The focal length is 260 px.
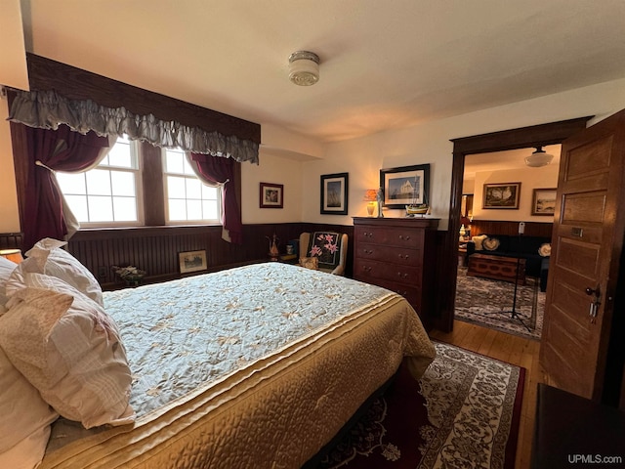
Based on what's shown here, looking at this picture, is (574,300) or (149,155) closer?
(574,300)

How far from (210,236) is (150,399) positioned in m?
2.69

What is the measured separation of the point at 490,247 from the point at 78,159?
270 inches

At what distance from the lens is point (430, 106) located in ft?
8.97

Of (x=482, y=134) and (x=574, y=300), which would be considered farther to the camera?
(x=482, y=134)

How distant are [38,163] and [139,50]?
1.33 meters

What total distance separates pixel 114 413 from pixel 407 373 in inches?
83.9

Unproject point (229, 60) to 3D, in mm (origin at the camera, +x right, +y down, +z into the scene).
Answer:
(-608, -1268, 1912)

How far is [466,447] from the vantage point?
1.54 m

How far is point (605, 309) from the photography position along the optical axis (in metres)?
1.57

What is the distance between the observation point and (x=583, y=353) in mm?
1763

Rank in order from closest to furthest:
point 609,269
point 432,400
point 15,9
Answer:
point 15,9 → point 609,269 → point 432,400

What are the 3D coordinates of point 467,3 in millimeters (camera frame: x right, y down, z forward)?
(811, -1209, 1376)

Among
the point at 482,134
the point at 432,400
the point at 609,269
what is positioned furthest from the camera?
the point at 482,134

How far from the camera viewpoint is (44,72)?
192 cm

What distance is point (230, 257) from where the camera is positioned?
11.8 feet

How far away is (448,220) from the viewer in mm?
3051

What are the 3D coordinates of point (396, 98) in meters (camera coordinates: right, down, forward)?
(0.82, -1.32, 2.54)

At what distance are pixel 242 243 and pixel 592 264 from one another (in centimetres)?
346

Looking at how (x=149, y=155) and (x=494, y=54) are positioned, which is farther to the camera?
(x=149, y=155)

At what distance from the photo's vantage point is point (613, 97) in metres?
2.14

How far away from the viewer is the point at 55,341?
2.27 feet

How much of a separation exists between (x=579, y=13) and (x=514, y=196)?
5658mm
